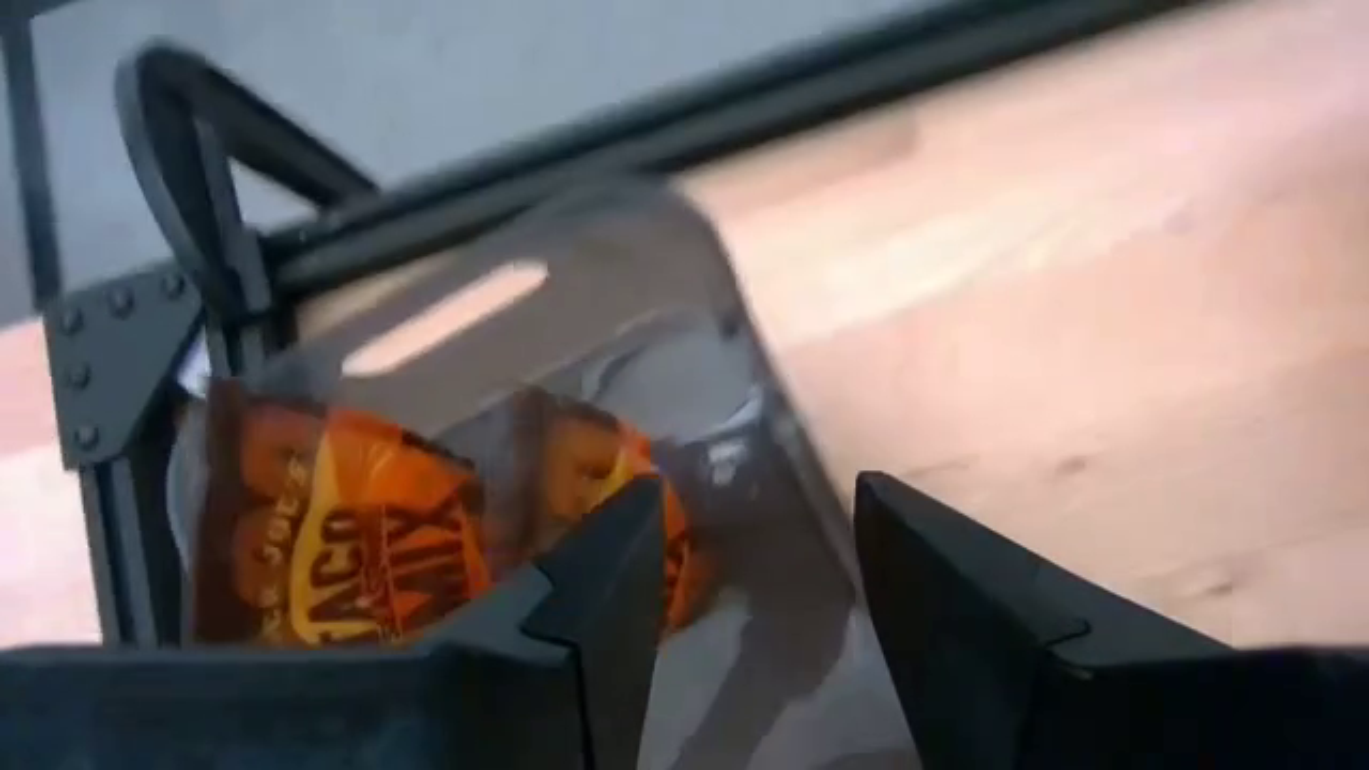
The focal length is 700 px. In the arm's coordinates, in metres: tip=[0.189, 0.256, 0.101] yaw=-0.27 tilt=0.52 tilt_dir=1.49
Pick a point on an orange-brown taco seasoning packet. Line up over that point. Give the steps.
Orange-brown taco seasoning packet: pixel (339, 559)
Where the gripper would land: (761, 510)
Gap right in the picture: about -0.087 m
Gap up in the picture: about -0.009 m
Picture right, in the arm's axes = (cos(yaw), sin(yaw)) = (cos(-0.27), sin(-0.27)) = (0.964, -0.267)
Picture up, in the arm's axes = (-sin(yaw), cos(yaw)) = (0.267, 0.964)
Move = gap right * picture right + gap up * picture up = -0.087 * (0.964, -0.267) + (-0.009) * (0.267, 0.964) = (-0.086, 0.015) m
New position = tip + move = (0.189, 0.256) + (-0.086, 0.015) = (0.103, 0.271) m
Length of the move = sqrt((-0.086)^2 + 0.015^2) = 0.087 m
Lined up before the move (within 0.02 m)? 0.087 >= 0.02, so no
